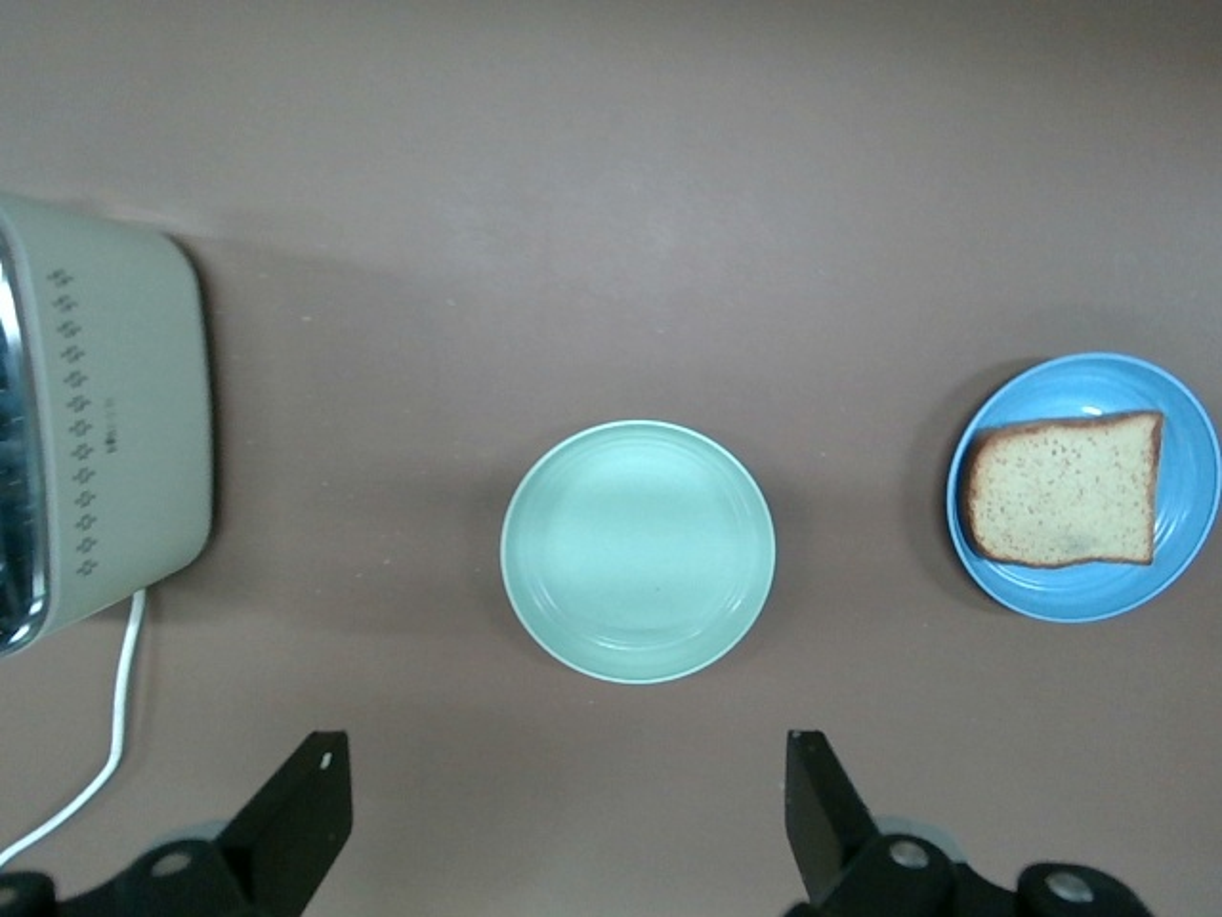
Physically, between the green plate at (638,543) and the slice, the wider object is the green plate.
If the robot picked up the slice, it would carry it to the green plate at (638,543) by moving it to the left in the frame.
